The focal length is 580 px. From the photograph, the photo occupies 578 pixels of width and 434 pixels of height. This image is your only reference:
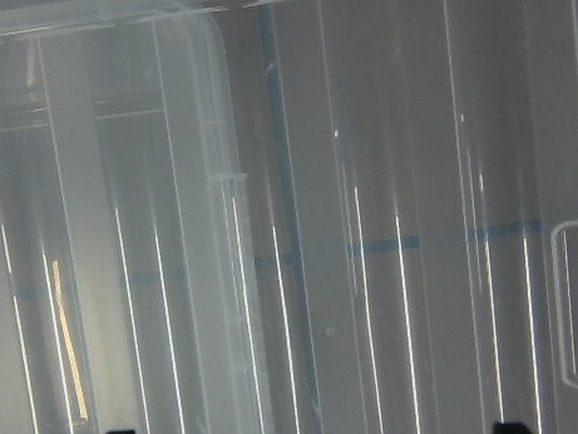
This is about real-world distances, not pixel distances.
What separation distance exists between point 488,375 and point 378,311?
4.22 inches

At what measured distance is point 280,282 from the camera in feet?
1.594

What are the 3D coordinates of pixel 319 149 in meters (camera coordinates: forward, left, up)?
(0.477, -0.024, 0.055)

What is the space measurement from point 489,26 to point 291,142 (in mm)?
180

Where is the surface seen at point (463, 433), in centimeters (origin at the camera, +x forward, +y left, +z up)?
(49.6, -14.8, -18.4)

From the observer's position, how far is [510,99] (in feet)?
1.553

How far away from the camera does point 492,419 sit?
1.624 ft

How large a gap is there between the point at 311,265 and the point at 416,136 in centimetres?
13.5

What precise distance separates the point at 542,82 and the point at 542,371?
0.778 ft

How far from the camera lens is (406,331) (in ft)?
1.606

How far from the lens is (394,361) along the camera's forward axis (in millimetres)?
492

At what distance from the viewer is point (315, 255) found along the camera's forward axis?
1.589ft

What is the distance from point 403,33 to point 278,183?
0.507 feet

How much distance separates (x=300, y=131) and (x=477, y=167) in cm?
14.6

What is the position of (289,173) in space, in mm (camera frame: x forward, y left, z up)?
(479, 0, 35)

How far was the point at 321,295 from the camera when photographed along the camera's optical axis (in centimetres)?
48.7

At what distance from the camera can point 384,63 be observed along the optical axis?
471mm

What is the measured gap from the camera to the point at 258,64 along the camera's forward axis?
47.1 centimetres
